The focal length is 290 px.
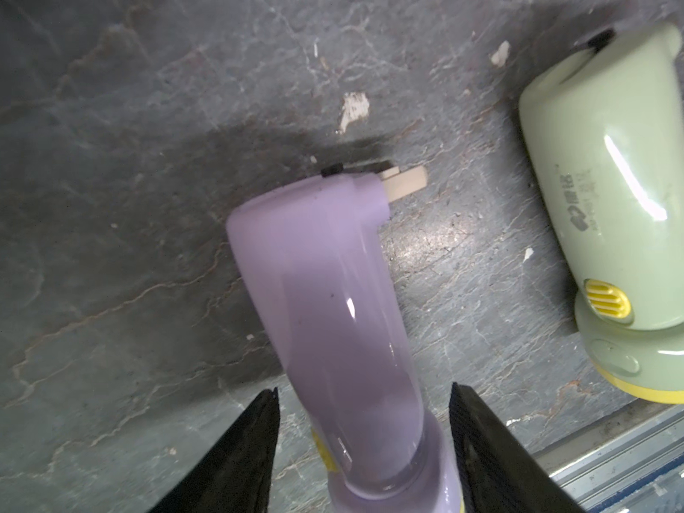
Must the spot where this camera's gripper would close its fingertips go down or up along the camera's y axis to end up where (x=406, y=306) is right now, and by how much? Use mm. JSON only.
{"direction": "up", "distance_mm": 28}

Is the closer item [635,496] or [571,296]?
[571,296]

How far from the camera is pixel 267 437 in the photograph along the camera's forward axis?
0.084 meters

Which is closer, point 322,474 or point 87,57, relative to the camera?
point 87,57

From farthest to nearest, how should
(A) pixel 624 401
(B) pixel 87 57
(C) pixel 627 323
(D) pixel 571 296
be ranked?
(A) pixel 624 401, (D) pixel 571 296, (C) pixel 627 323, (B) pixel 87 57

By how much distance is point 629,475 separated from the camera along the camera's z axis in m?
0.194

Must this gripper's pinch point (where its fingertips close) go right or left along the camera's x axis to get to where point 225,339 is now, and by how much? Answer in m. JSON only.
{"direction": "left", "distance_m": 0.048}

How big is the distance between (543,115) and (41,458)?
0.613 ft

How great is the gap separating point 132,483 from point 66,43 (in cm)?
13.3

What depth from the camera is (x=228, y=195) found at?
0.088 meters

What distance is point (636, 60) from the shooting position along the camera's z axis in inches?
2.52

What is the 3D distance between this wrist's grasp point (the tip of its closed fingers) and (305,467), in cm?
5.8

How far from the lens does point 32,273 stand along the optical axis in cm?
8.6

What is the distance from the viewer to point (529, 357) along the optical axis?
13.6 centimetres

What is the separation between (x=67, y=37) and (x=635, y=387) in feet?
0.672

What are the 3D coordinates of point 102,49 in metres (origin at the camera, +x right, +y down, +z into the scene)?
(-0.057, -0.047, 0.072)

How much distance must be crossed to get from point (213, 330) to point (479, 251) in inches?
3.97

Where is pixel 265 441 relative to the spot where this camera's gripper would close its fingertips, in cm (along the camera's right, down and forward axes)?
(-2.9, 0.0, -1.5)

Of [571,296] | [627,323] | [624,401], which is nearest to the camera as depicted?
[627,323]

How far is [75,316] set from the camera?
9.2cm

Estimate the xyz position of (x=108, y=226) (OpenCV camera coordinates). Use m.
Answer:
(-0.064, -0.008, 0.086)

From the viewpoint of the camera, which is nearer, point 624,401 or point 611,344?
point 611,344

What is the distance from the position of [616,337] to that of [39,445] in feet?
0.663

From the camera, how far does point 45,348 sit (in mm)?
94

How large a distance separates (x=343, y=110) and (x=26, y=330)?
0.109 meters

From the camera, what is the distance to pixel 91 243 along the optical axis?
0.086 meters

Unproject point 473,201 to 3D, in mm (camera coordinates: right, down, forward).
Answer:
(49, -20, 102)
